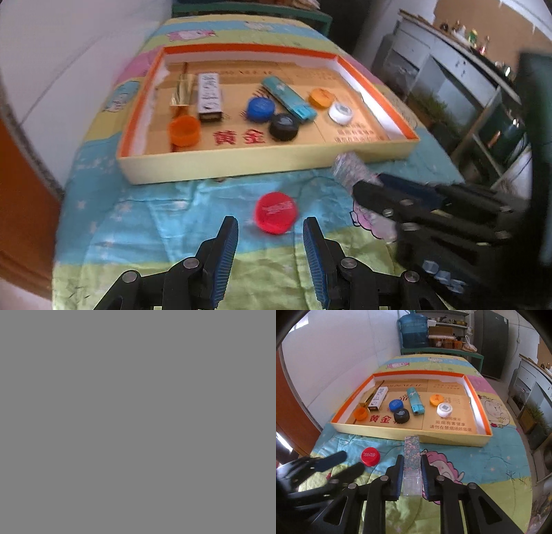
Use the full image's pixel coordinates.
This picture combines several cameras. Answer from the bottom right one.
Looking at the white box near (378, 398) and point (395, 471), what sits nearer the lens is point (395, 471).
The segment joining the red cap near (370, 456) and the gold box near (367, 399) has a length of 15 centimetres.
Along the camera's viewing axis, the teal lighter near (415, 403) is 21 centimetres out.
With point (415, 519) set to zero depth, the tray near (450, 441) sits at 5 centimetres.
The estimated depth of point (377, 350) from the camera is 43 centimetres.
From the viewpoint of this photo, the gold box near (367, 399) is 23 centimetres away.
